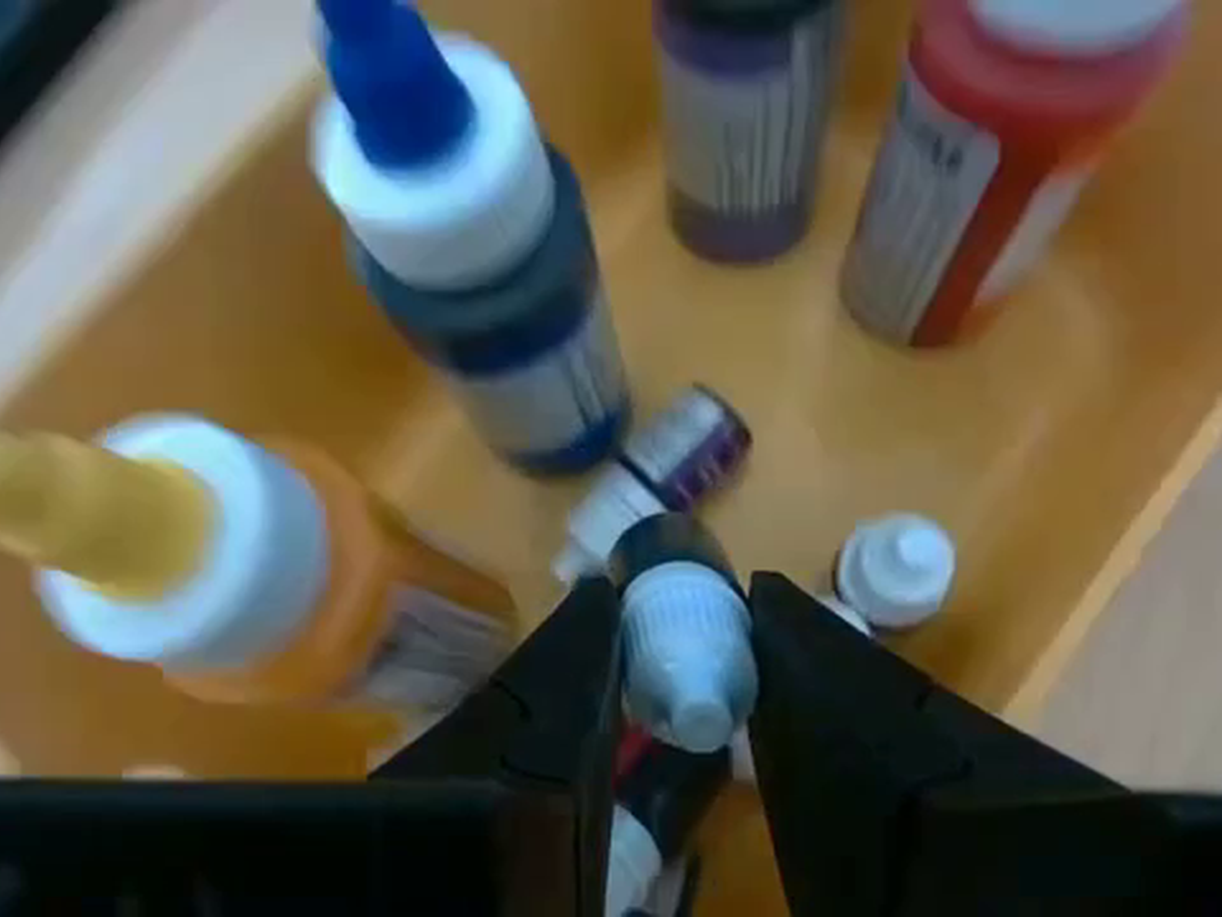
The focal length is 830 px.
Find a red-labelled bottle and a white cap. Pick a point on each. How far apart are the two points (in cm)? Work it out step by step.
Red-labelled bottle: at (1032, 72), depth ≈ 11.0 cm
White cap: at (894, 571), depth ≈ 13.0 cm
Gap in the image plane ≈ 7.0 cm
Depth gap = 13.0 − 11.0 = 2.0 cm
Straight-line distance = √(gap in the image plane² + depth gap²) = √(7.0² + 2.0²) = 7.3 cm
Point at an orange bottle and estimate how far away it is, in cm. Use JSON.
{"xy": [232, 571], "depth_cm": 8.7}
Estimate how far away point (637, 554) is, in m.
0.107
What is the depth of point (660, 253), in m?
0.197
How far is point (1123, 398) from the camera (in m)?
0.164
